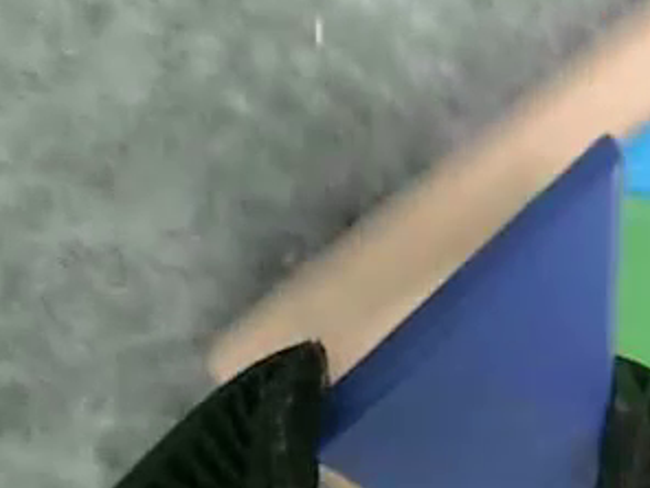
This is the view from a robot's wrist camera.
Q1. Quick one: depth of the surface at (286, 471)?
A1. About 11.2cm

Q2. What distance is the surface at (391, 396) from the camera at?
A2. About 12.2cm

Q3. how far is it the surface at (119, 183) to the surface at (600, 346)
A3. About 7.4cm

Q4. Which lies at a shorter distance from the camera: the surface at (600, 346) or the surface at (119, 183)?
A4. The surface at (600, 346)

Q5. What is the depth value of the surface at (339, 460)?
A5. About 12.8cm

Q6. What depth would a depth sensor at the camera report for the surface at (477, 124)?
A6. About 13.7cm

